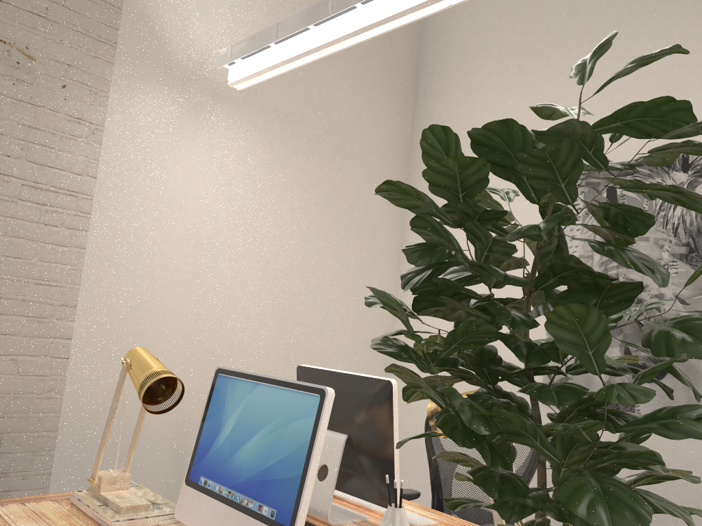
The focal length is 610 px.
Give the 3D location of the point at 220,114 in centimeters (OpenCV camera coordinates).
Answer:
(-65, -79, 302)

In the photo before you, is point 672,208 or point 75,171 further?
point 672,208

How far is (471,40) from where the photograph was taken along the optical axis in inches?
150

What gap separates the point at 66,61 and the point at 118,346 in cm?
121

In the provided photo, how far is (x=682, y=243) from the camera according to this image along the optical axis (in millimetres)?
2695

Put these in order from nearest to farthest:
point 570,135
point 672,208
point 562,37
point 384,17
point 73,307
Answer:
1. point 570,135
2. point 384,17
3. point 73,307
4. point 672,208
5. point 562,37

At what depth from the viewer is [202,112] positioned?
2.95 metres

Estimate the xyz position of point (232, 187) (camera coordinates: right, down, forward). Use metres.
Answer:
(-0.60, -0.43, 3.07)

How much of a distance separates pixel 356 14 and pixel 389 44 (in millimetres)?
1884

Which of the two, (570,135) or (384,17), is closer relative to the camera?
(570,135)

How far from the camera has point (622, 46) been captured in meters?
3.08

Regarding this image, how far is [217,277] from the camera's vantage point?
301 centimetres

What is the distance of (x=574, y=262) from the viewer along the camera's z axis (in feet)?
2.34

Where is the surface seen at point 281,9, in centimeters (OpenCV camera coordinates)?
(-38, -143, 329)

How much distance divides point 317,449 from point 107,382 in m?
1.60

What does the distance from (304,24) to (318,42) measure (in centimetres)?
8

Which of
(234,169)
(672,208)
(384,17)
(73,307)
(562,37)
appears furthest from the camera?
(562,37)

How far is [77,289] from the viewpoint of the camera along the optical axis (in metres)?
2.54

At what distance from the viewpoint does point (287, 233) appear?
3.31 metres

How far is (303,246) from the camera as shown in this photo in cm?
339

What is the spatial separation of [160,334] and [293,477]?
162 cm

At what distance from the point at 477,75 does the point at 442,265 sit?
3.23 metres

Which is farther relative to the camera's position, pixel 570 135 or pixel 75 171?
pixel 75 171
